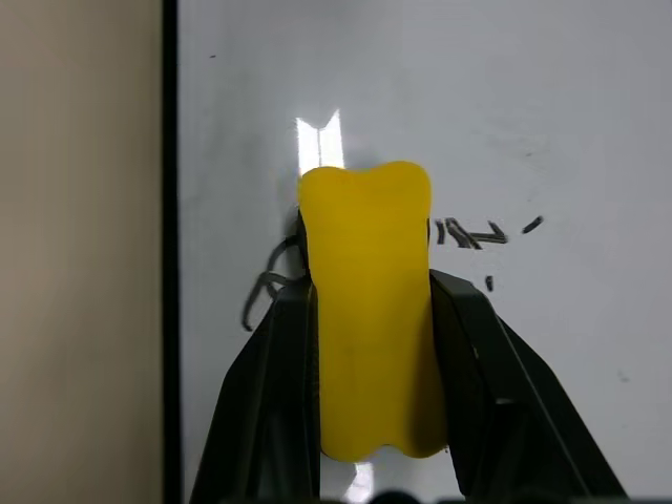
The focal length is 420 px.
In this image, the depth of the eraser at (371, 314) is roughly 9 centimeters.
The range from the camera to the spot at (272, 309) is 8 centimeters.
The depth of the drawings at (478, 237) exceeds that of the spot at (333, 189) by 3 centimeters.
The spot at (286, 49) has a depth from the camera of 12 centimeters.
